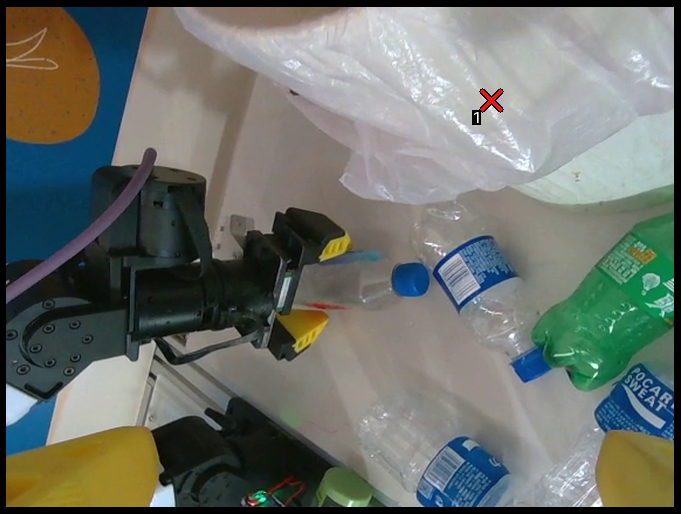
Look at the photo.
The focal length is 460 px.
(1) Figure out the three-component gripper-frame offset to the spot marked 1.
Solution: Move 3.0 centimetres to the right, 6.2 centimetres up and 6.2 centimetres forward.
